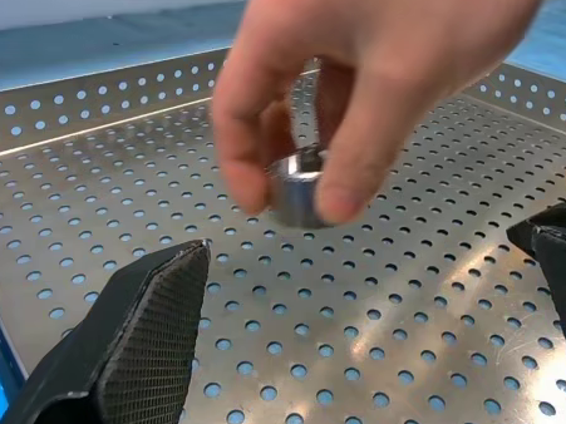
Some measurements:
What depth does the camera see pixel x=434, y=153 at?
Approx. 13.7 inches.
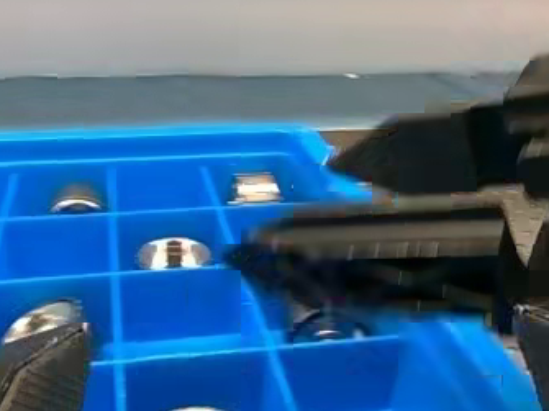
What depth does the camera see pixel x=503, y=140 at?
Approx. 6.3 inches.
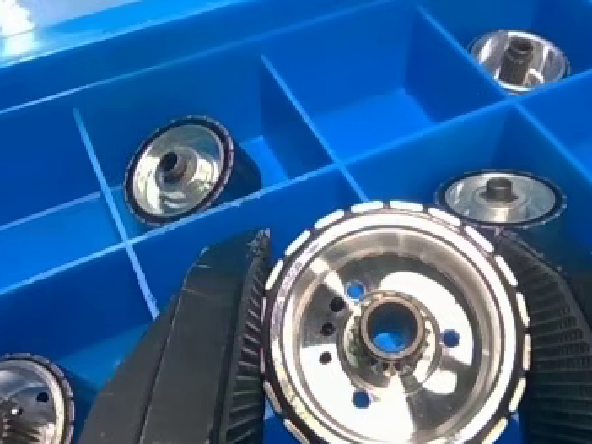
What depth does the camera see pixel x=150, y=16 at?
Approx. 6.5 inches.
